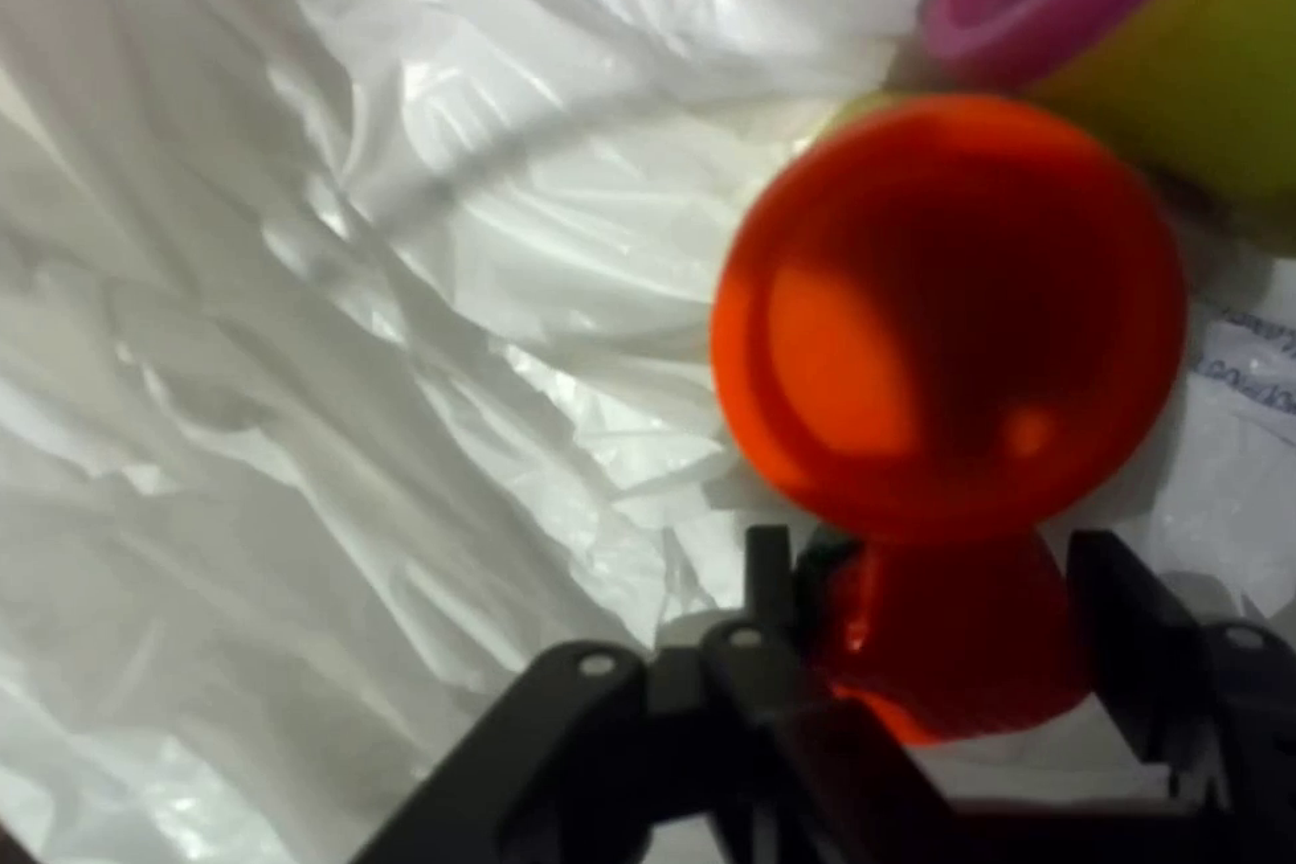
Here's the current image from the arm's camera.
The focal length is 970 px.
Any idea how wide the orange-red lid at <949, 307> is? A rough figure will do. 5 centimeters
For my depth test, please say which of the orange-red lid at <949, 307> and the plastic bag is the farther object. the plastic bag
